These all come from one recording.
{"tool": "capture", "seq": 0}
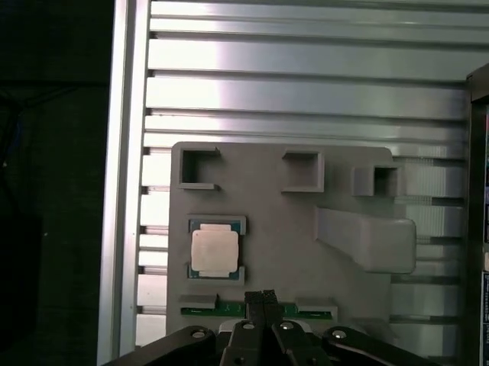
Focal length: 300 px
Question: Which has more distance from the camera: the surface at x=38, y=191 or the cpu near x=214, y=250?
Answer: The surface at x=38, y=191.

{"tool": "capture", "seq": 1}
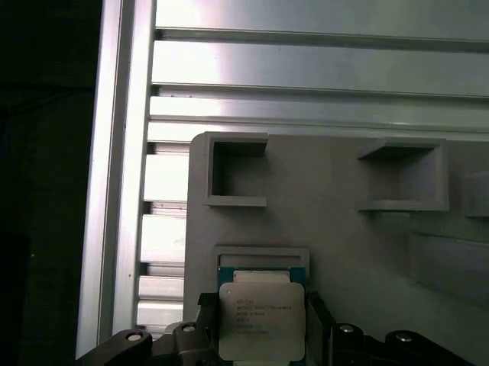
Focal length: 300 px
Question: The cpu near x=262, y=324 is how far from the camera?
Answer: 148 millimeters.

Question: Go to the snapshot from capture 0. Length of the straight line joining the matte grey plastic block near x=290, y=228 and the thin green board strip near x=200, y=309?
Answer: 112 millimeters.

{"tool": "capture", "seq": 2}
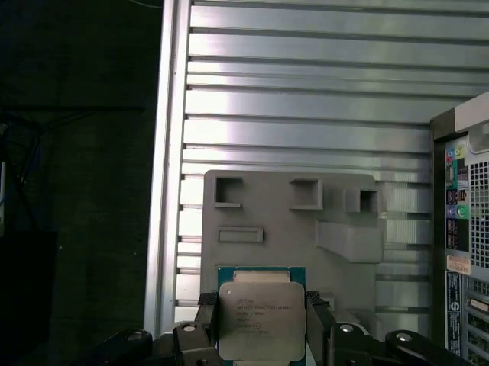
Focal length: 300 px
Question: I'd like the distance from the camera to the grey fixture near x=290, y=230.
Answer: 381 millimeters.

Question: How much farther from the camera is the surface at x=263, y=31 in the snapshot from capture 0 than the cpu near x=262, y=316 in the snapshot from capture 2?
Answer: 160 millimeters.

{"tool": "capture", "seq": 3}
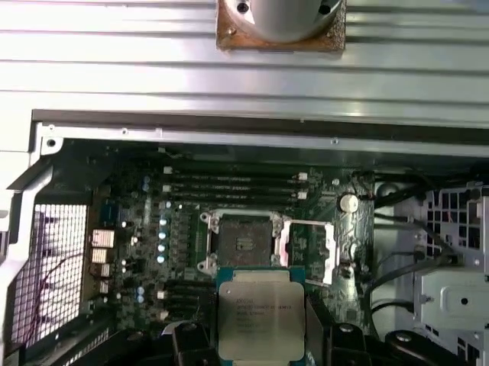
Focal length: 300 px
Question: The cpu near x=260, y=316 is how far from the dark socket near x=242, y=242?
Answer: 188 millimeters.

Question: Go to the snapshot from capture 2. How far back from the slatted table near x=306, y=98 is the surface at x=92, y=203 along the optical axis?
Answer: 832 millimeters.

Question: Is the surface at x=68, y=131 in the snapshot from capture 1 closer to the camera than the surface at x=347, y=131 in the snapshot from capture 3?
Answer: No.

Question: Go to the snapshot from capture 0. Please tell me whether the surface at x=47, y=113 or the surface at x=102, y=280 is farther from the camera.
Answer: The surface at x=47, y=113.

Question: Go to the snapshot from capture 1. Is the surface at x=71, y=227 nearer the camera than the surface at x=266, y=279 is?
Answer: No.

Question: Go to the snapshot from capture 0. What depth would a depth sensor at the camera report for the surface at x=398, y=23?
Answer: 308 millimeters.

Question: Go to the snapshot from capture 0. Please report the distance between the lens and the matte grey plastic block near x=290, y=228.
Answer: 297 millimeters.

